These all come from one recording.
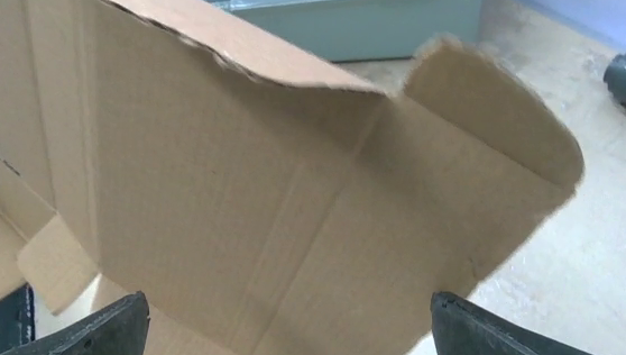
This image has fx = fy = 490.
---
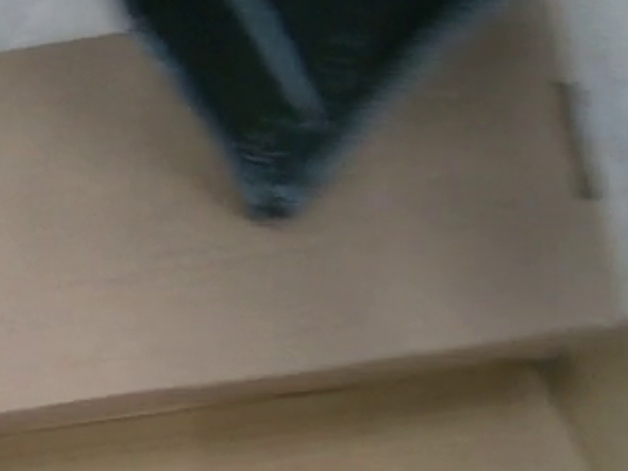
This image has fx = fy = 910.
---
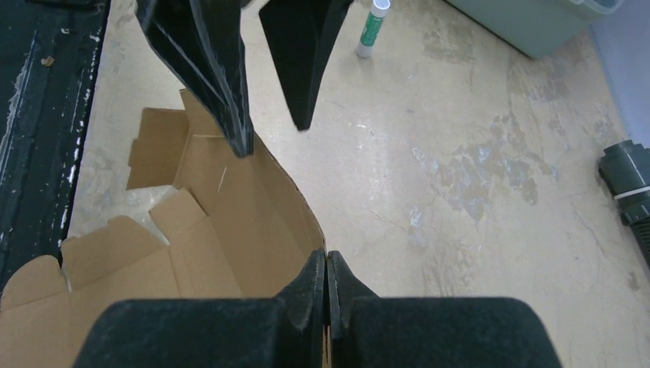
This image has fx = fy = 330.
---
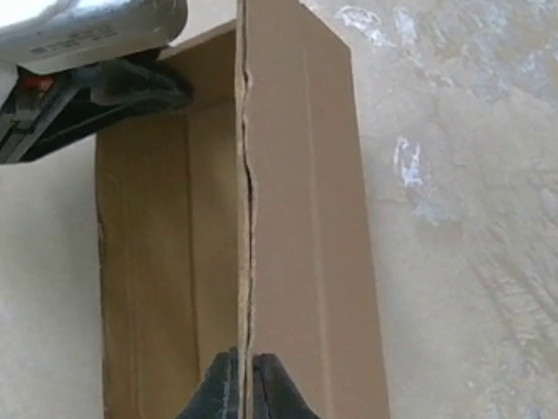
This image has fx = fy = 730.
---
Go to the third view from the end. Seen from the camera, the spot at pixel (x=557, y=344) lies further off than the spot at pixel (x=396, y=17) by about 7.2cm.
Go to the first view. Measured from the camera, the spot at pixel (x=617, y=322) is 36.1cm away.
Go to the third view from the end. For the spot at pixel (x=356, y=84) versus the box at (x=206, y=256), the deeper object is the box at (x=206, y=256).
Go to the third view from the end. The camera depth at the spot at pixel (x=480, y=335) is 22.4cm.
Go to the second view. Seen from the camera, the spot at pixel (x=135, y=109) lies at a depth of 22.5cm.
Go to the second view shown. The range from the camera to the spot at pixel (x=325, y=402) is 26.2cm.
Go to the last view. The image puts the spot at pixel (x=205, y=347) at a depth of 30.8cm.
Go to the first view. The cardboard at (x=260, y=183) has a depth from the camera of 15.5cm.
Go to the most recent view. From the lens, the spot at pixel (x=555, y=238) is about 33.4cm away.
